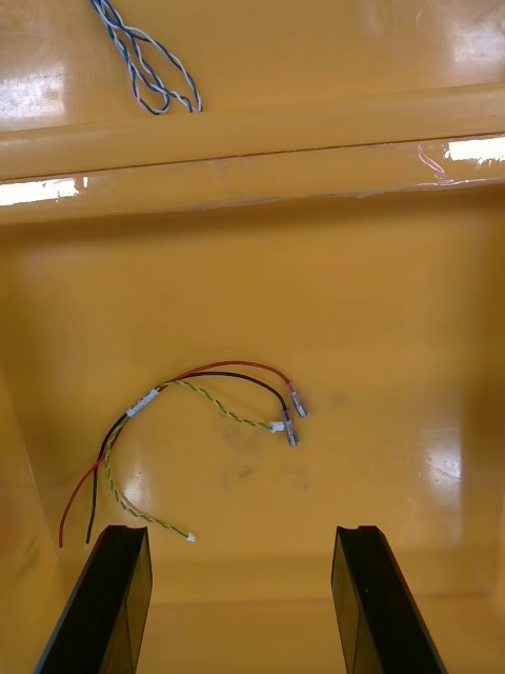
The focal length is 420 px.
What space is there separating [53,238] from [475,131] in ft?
0.641

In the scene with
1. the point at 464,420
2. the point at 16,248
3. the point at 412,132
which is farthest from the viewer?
the point at 464,420

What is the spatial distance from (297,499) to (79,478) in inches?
5.50

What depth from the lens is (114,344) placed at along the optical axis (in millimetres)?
235

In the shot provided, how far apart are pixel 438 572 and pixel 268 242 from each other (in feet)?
0.821

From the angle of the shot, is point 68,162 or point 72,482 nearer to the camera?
point 68,162

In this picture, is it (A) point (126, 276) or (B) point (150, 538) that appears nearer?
(A) point (126, 276)

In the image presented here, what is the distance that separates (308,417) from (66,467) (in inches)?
6.11

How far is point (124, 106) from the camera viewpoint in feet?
0.643

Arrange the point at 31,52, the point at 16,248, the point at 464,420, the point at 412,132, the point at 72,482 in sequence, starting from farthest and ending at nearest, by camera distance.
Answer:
the point at 72,482
the point at 464,420
the point at 16,248
the point at 31,52
the point at 412,132

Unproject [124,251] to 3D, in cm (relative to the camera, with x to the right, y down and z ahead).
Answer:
(-6.2, -4.5, 21.8)

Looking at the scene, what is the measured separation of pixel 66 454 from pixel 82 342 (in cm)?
7.6

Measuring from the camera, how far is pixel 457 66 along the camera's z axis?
7.43 inches

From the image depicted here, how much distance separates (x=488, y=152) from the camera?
14.0 cm

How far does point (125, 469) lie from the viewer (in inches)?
10.26

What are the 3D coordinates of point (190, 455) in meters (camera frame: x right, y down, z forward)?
(-0.032, 0.073, 0.256)

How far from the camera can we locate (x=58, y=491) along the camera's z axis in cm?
26.7

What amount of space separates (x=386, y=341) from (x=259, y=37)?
0.162m

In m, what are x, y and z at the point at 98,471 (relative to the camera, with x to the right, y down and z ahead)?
(-0.092, 0.085, 0.262)

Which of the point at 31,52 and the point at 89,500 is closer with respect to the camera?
the point at 31,52

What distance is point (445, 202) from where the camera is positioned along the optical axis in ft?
0.679

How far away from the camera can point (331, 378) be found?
0.238 m

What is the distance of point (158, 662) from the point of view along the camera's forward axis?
264 mm
